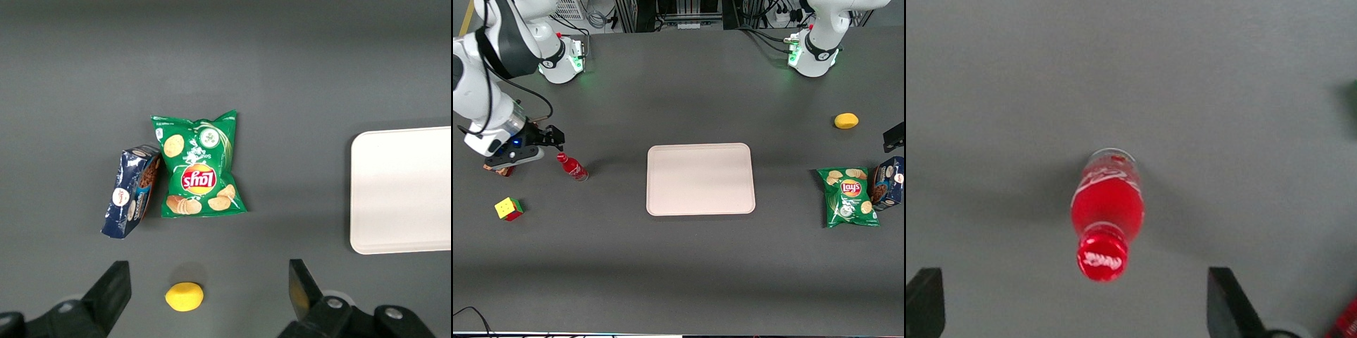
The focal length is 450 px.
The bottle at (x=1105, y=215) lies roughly 127 millimeters from the fingertips.
